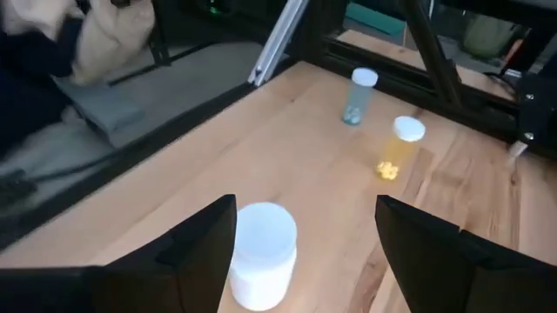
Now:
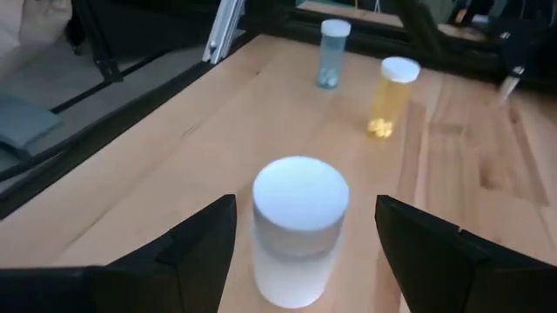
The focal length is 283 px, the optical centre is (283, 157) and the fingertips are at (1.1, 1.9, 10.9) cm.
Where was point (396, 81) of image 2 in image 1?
[402, 139]
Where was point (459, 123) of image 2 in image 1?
[461, 176]
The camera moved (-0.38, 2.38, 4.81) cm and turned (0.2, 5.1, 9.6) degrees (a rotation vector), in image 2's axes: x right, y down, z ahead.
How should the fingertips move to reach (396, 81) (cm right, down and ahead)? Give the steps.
In image 1: (402, 139)
Lens distortion: small
Without the rotation = (402, 139) rotated by (-0.2, -5.1, -9.6) degrees = (369, 124)
Disparity in y = 124 - 81 = 43 px
Pixels from centre = 124 - 157 = -33 px
Depth = (focal length × move down - pixels from centre × move ahead) / disparity = (283 × 2.38 - (-33) × 4.81) / 43 = (673.54 - (-158.73)) / 43 = 832.27 / 43 = 19.4 cm
Right of the camera = (x - centre x) × depth / focal length = (396 - 283) × 19.4 / 283 = 7.7 cm
Down from the camera = (y - centre y) × depth / focal length = (81 - 157) × 19.4 / 283 = -5.2 cm
Offset = (right, down, depth) - fingertips = (7.7, -5.2, 19.4) - (1.1, 1.9, 10.9) = (6.6, -7.1, 8.5) cm
Between the fingers? no
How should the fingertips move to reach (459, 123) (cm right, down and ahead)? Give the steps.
In image 1: (461, 176)
Lens distortion: small
Without the rotation = (461, 176) rotated by (-0.2, -5.1, -9.6) degrees = (428, 150)
Disparity in x = 428 - 459 = -31 px
Pixels from centre = 428 - 283 = 145 px
Depth = (focal length × move right - pixels from centre × move ahead) / disparity = (283 × (-0.38) - 145 × 4.81) / (-31) = (-107.54 - 697.45) / (-31) = -804.99 / (-31) = 26.0 cm
Right of the camera ≈ 16.4 cm
Down from the camera ≈ -3.2 cm
Offset = (right, down, depth) - fingertips = (16.4, -3.2, 26.0) - (1.1, 1.9, 10.9) = (15.3, -5.1, 15.1) cm
Between the fingers? no
